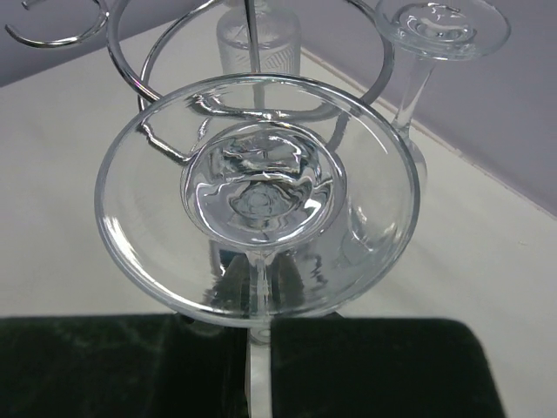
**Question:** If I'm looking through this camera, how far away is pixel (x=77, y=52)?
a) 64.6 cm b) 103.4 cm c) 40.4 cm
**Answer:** a

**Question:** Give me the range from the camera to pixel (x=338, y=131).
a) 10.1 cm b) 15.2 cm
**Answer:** b

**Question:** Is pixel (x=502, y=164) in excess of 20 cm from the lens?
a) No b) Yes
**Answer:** b

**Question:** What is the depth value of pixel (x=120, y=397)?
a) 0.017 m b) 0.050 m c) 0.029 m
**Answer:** c

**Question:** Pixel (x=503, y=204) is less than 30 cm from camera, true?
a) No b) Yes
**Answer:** a

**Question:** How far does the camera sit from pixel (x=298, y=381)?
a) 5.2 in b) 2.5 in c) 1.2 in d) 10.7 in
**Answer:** c

